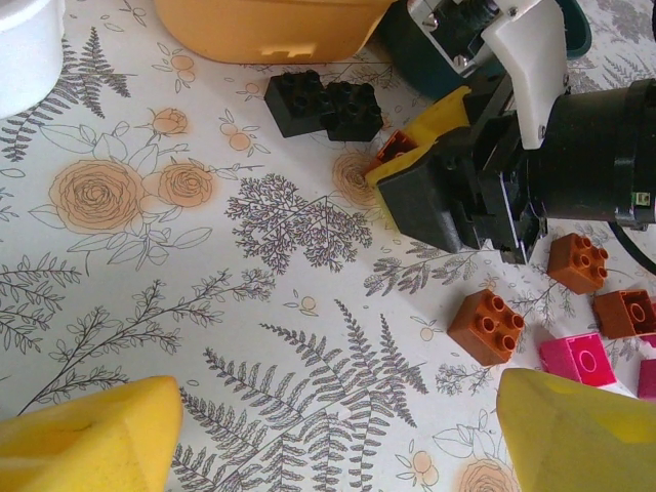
Should a rope on the orange-brown lego at (486, 327) be pulled rightwards to centre it in the frame? no
If the gripper's shell got scuffed by the orange-brown lego at (486, 327), which side, right or left in the camera's view, would the scuff least likely be on? left
If the orange-brown brick at (625, 312) were slid straight up to the top edge of the photo, would it still be in the right half? yes
Were the photo reflected across its vertical midline, where would the pink lego at (577, 359) end up, left or right? left
Suppose the image were accidentally flipped left-to-right. On which side of centre would the orange-brown brick at (625, 312) then be, right or left? left
